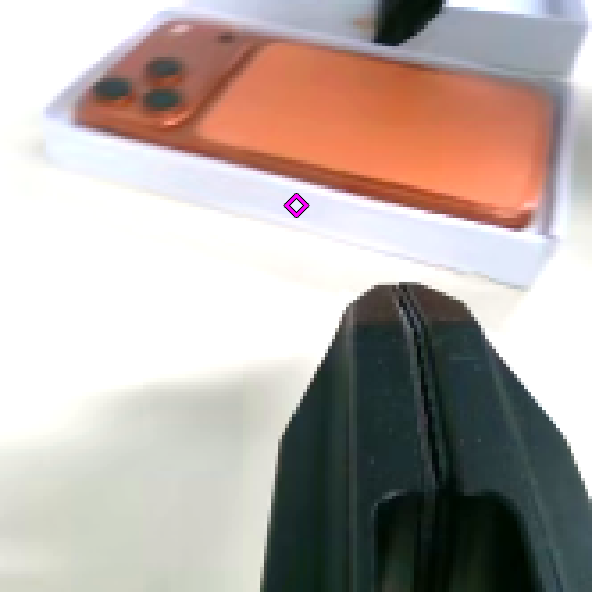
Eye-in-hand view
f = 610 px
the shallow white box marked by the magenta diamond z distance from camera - 18.7 cm
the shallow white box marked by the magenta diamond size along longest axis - 17.1 cm
